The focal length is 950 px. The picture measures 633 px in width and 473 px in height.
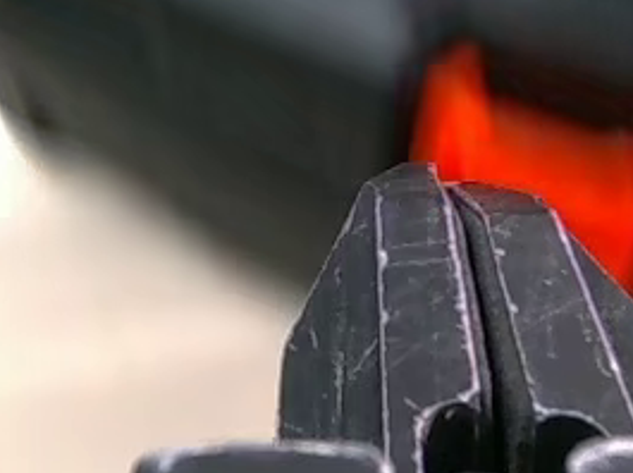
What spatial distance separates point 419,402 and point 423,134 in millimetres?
53

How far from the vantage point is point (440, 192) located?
0.275ft

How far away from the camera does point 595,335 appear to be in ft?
0.209

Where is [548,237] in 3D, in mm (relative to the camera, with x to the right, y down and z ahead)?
(19, 0, 75)

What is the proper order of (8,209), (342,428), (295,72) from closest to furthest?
1. (342,428)
2. (295,72)
3. (8,209)

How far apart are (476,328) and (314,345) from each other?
0.011 m

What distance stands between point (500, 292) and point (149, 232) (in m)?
0.115

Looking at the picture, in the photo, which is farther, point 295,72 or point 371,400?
point 295,72

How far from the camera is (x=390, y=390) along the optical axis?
0.060 meters

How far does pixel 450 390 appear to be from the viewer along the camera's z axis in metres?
0.059

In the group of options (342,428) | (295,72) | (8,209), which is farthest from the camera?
(8,209)

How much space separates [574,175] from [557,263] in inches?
1.12

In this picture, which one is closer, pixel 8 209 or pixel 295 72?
pixel 295 72

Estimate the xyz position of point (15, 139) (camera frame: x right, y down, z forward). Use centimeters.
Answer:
(-6.0, -2.0, 19.3)

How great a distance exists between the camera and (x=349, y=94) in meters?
0.107

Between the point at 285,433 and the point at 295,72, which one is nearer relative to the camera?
the point at 285,433

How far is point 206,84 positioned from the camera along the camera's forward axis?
0.121 m

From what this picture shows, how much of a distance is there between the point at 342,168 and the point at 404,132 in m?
0.011

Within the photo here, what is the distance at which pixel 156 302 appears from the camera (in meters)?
0.163

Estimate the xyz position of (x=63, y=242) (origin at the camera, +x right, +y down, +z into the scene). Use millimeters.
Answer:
(-45, 1, 173)

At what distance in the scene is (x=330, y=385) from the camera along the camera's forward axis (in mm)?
62

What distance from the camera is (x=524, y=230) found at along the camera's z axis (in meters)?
0.075
